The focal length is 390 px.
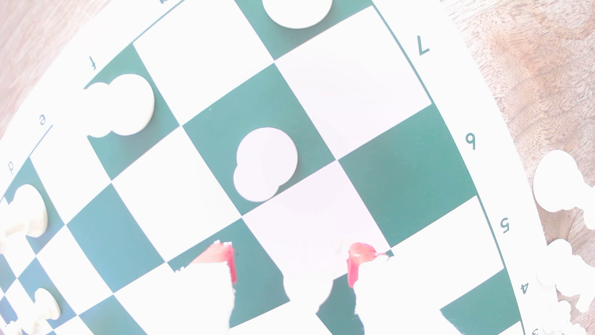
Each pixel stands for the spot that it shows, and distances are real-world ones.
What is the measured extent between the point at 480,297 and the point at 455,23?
0.359 ft

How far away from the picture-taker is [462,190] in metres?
0.128

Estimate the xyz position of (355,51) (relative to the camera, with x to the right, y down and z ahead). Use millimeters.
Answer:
(14, -39, 116)

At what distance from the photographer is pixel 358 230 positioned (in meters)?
0.132

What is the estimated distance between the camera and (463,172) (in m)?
0.126

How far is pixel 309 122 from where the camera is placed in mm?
122

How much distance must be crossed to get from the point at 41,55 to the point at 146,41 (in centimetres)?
6.1

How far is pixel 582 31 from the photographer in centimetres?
11.1

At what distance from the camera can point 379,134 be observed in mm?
123

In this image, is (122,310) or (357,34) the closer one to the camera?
(357,34)

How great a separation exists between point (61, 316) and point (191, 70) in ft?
0.498

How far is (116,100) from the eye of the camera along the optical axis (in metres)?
0.100

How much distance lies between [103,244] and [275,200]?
7.8 centimetres

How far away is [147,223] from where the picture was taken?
13.2 centimetres

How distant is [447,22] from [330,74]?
1.76 inches

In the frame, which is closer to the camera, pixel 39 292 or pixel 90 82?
pixel 90 82

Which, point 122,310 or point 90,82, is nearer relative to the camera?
point 90,82

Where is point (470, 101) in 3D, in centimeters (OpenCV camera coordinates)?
(5.4, -2.5, 12.0)

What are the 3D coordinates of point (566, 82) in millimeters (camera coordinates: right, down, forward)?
(103, -38, 117)

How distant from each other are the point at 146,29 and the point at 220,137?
49 mm

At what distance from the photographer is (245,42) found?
115 millimetres
